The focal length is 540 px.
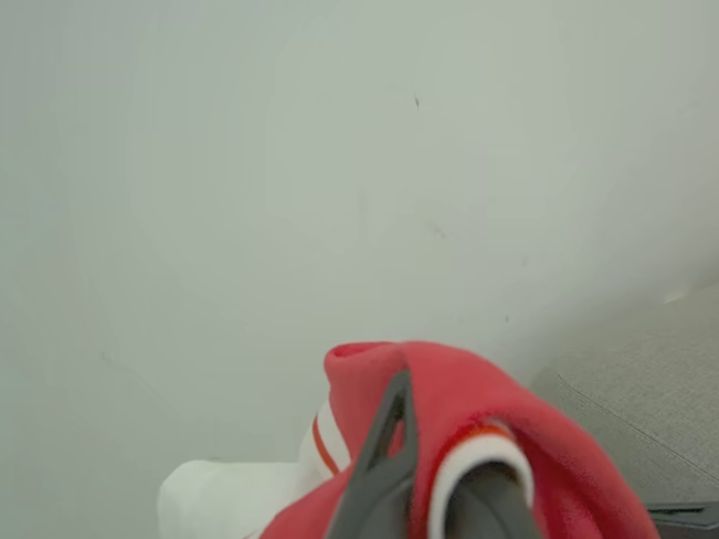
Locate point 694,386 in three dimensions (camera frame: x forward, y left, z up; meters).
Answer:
(0.502, -0.340, -0.116)

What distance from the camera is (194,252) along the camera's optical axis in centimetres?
63.3

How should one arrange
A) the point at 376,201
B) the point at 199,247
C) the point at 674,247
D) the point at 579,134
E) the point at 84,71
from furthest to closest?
the point at 674,247
the point at 579,134
the point at 376,201
the point at 199,247
the point at 84,71

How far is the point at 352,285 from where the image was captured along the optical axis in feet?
2.40

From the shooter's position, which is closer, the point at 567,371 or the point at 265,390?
the point at 567,371

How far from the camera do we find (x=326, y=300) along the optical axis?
72.1cm

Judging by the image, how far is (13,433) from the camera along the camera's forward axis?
0.60 metres

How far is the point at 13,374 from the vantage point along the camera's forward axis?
1.933 feet

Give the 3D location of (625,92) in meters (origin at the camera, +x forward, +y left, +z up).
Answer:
(0.829, -0.411, 0.275)

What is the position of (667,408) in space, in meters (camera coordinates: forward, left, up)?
(0.494, -0.307, -0.136)

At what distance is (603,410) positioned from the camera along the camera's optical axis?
1.739 ft

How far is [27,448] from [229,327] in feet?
0.85

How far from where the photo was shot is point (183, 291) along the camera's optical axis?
641mm

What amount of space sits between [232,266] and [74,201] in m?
0.17

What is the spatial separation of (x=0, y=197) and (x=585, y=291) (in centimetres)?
84.5

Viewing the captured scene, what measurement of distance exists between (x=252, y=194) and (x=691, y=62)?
2.438ft

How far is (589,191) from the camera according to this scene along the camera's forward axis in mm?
862

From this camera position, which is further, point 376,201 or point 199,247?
point 376,201

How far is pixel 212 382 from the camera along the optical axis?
0.69 m

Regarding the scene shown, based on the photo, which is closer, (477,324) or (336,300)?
(336,300)

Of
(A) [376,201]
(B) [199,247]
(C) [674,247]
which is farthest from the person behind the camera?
(C) [674,247]

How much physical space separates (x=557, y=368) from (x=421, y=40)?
42.1 cm

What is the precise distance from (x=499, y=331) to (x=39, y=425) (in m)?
0.65
